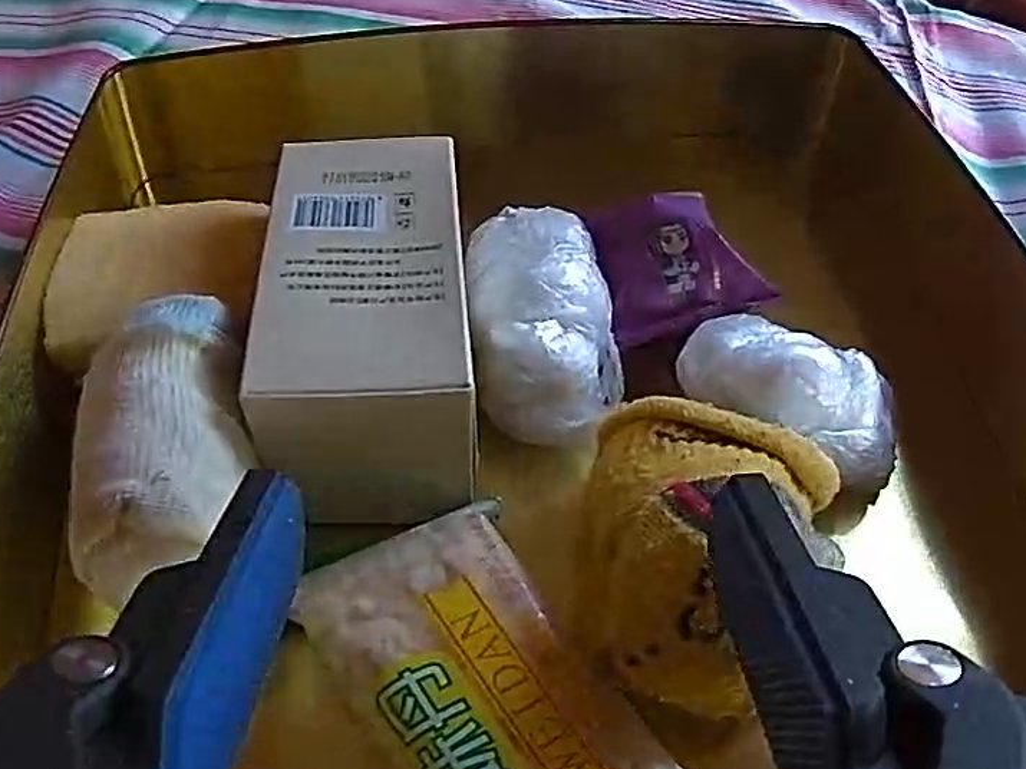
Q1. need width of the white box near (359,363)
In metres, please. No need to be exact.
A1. It measures about 0.05 metres.

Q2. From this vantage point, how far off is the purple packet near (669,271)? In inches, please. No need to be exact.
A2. About 10 inches from the camera.

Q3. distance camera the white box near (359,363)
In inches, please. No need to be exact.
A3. Around 7 inches.

